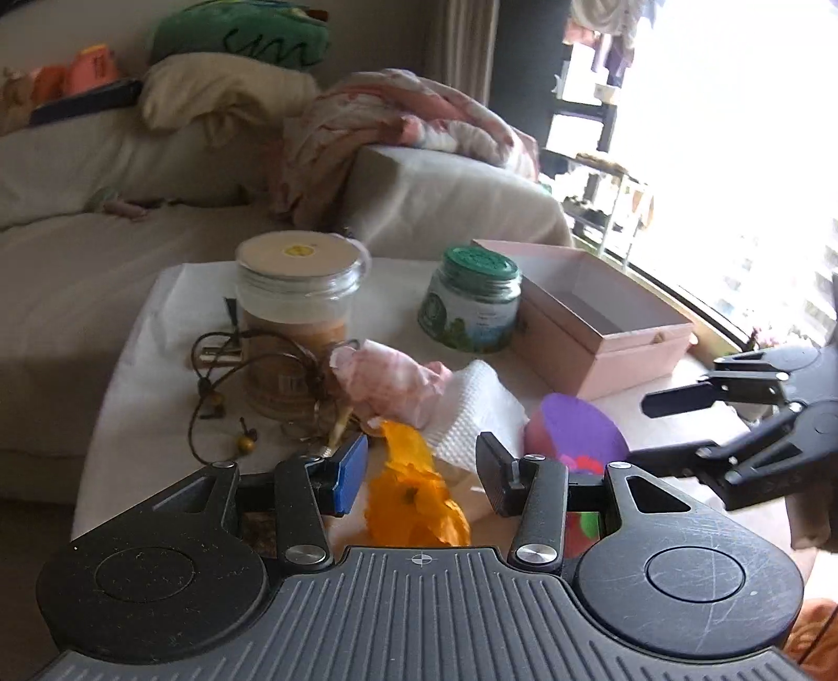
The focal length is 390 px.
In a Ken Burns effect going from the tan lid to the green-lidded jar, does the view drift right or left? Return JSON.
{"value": "right"}
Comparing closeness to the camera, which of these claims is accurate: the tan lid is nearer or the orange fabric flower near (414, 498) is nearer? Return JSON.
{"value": "the orange fabric flower is nearer"}
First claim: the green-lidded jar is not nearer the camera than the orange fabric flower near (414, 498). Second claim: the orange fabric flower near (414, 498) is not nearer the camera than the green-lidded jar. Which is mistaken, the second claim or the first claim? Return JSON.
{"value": "the second claim"}
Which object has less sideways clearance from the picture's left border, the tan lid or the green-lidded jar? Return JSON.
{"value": "the tan lid"}
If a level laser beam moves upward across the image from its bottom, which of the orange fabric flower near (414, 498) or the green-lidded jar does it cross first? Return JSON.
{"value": "the orange fabric flower"}
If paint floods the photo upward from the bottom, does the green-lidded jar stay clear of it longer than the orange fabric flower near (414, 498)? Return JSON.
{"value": "yes"}
